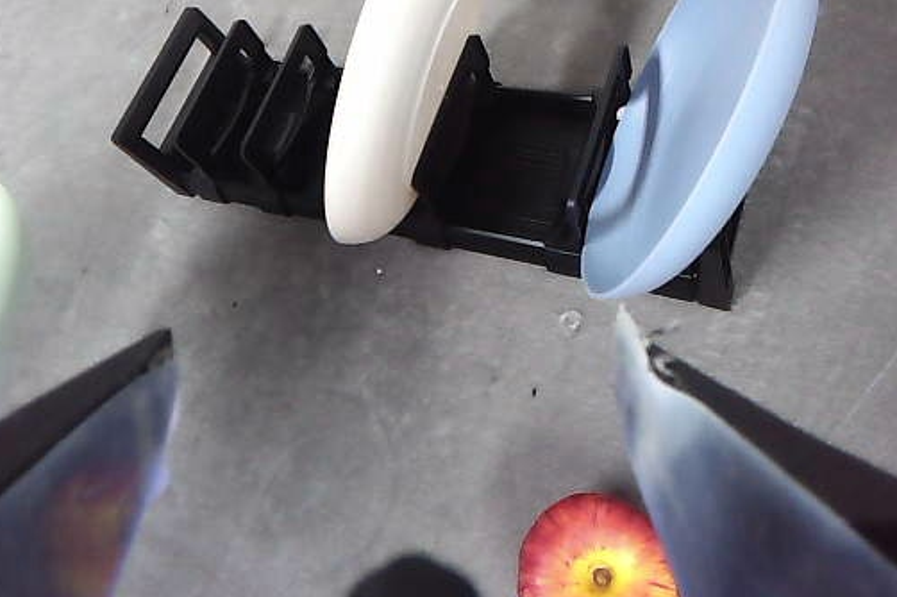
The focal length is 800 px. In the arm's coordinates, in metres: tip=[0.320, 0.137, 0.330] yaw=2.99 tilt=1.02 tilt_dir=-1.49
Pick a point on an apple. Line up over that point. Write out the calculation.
Apple: at (599, 581)
Going straight down, the gripper lands at: (605, 595)
Offset right in the picture ≈ -0.002 m
Offset up in the picture ≈ 0.005 m
Picture right, in the arm's axes = (cos(yaw), sin(yaw)) = (cos(2.99), sin(2.99)) = (-0.989, 0.151)
Picture up, in the arm's axes = (-sin(yaw), cos(yaw)) = (-0.151, -0.989)
Move = offset right × picture right + offset up × picture up = -0.002 × (-0.989, 0.151) + 0.005 × (-0.151, -0.989) = (0.001, -0.005) m
Goal = tip + move = (0.320, 0.137) + (0.001, -0.005) = (0.321, 0.132) m
Length of the move = √(0.001² + (-0.005)²) = 0.005 m
Lined up to begin with (within 0.02 m)? 0.005 < 0.02, so yes
